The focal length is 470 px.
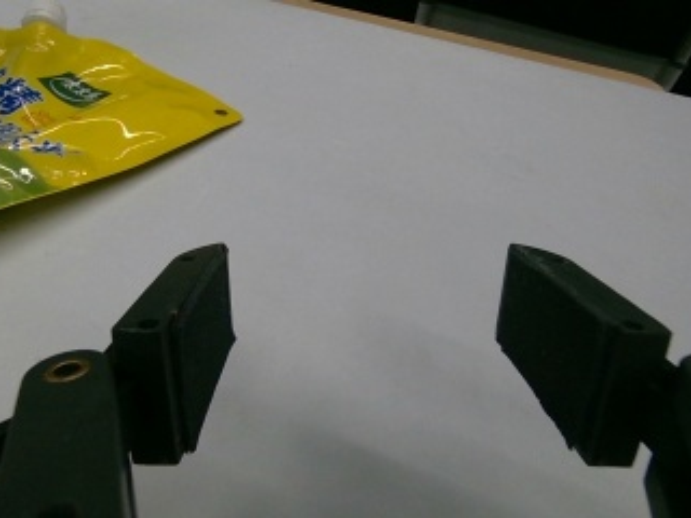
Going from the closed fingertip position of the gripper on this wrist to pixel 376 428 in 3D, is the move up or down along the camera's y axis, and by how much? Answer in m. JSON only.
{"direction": "down", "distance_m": 0.040}

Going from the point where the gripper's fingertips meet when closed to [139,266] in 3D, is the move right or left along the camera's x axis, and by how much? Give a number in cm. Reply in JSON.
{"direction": "left", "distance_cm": 7.4}

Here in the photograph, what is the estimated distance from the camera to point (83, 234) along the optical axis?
0.536ft

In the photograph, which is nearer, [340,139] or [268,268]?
[268,268]

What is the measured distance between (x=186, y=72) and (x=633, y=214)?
0.245 meters

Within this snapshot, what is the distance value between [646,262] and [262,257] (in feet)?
0.514

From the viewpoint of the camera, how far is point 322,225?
0.186 m

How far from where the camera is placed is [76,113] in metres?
0.208

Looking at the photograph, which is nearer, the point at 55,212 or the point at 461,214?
the point at 55,212

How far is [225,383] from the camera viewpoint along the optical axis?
0.130 meters

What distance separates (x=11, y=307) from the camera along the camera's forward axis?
13.7cm

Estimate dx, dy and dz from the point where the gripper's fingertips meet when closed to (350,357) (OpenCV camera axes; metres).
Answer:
(-0.002, 0.023, 0.030)

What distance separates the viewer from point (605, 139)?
276mm

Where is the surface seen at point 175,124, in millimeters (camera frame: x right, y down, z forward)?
(-78, -62, 213)

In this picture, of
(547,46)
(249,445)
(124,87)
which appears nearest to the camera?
(249,445)

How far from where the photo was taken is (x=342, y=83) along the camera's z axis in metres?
0.282

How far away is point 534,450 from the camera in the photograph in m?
0.130

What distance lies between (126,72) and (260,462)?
0.215 meters

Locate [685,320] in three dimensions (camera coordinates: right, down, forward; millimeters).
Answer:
(124, 23, 176)

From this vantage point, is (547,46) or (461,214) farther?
(547,46)

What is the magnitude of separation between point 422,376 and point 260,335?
5.1 centimetres

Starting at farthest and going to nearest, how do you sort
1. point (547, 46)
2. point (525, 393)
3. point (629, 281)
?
point (547, 46) → point (629, 281) → point (525, 393)

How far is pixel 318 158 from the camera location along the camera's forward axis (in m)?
0.219

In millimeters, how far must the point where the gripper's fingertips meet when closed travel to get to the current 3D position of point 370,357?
39

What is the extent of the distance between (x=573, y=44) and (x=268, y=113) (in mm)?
1534

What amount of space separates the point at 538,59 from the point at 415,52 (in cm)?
14.8

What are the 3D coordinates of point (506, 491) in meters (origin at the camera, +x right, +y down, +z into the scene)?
(0.041, 0.059, 0.121)
